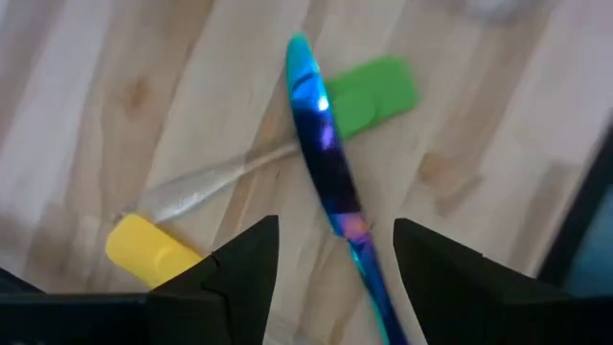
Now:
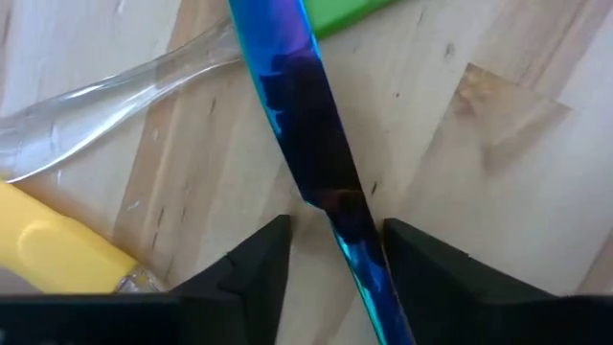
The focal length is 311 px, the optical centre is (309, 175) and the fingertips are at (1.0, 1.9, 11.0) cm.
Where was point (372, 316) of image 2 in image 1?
[374, 309]
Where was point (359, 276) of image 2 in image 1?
[365, 278]
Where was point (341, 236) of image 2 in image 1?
[354, 250]
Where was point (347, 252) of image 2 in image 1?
[358, 263]
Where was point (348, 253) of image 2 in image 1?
[359, 264]
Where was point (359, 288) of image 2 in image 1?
[365, 290]
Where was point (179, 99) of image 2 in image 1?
[256, 173]
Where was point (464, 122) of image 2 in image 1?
[423, 186]
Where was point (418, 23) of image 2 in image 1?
[397, 130]
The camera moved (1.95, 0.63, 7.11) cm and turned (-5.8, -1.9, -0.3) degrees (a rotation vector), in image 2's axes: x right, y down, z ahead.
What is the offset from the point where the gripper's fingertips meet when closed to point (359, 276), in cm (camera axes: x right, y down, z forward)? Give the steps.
In image 1: (365, 278)
Lens distortion: small
With the camera's turn undone = (365, 278) rotated by (5.8, 1.9, 0.3) degrees = (374, 245)
Parallax in y = 245 - 276 = -31 px
Pixels from centre = 245 - 175 = 70 px
Depth = (focal length * move down - pixels from centre * move ahead) / parallax = (311 * 0.63 - 70 * 7.11) / (-31) = (195.93 - 497.7) / (-31) = -301.77 / (-31) = 9.7 cm
Right of the camera = (x - centre x) * depth / focal length = (359 - 309) * 9.7 / 311 = 1.6 cm
Down from the camera = (y - centre y) * depth / focal length = (276 - 175) * 9.7 / 311 = 3.2 cm
From the fingertips = (right, down, depth) - fingertips = (1.6, 3.2, 9.7) - (1.0, 1.9, 11.0) = (0.6, 1.3, -1.3) cm
Would closing now pinch that exact spot? yes
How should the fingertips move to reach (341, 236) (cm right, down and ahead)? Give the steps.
In image 1: (354, 250)
Lens distortion: small
With the camera's turn undone = (354, 250) rotated by (5.8, 1.9, 0.3) degrees = (363, 218)
Parallax in x = 363 - 341 = 22 px
Pixels from centre = 363 - 309 = 54 px
Depth = (focal length * move right - pixels from centre * move ahead) / parallax = (311 * 1.95 - 54 * 7.11) / 22 = (606.45 - 383.94) / 22 = 222.51 / 22 = 10.1 cm
Right of the camera = (x - centre x) * depth / focal length = (341 - 309) * 10.1 / 311 = 1.0 cm
Down from the camera = (y - centre y) * depth / focal length = (236 - 175) * 10.1 / 311 = 2.0 cm
From the fingertips = (right, down, depth) - fingertips = (1.0, 2.0, 10.1) - (1.0, 1.9, 11.0) = (0.0, 0.1, -0.9) cm
Would closing now pinch that exact spot? yes
